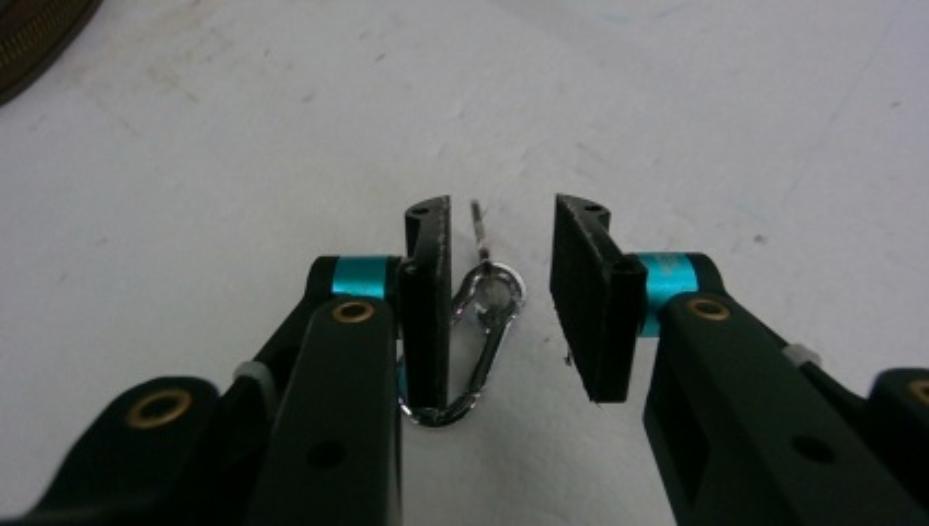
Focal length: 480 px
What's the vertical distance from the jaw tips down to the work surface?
0.9 inches
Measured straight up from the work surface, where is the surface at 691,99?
0.0 inches
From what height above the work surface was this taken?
5.0 inches
